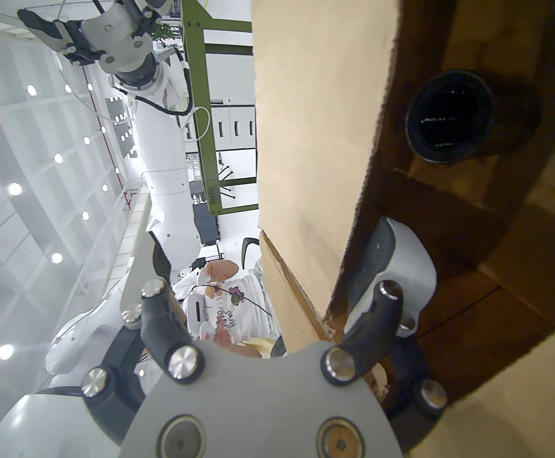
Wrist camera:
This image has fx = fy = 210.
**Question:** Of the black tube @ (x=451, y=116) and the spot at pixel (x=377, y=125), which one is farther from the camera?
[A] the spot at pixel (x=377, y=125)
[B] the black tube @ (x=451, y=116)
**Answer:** [B]

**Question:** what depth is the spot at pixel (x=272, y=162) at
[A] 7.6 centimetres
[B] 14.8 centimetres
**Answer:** [B]

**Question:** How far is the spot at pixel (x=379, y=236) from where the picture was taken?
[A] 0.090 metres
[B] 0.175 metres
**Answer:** [A]

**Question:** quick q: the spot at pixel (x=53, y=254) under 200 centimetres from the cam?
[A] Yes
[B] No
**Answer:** [B]

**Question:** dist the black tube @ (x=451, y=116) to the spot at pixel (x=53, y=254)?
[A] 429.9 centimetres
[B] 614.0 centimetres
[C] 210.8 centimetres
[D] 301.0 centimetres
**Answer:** [B]

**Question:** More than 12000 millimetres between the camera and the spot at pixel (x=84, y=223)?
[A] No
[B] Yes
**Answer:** [A]

